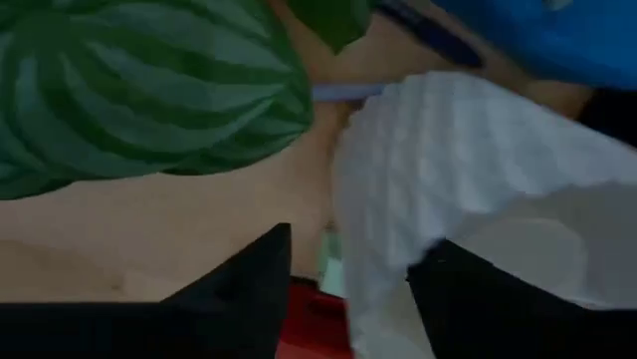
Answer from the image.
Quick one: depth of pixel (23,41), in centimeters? 6.2 cm
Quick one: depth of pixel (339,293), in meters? 0.214 m
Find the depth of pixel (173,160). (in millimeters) 72 mm
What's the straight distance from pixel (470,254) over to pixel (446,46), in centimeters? 14.9 cm
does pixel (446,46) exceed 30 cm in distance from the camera No
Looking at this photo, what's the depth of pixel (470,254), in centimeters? 8.0 cm
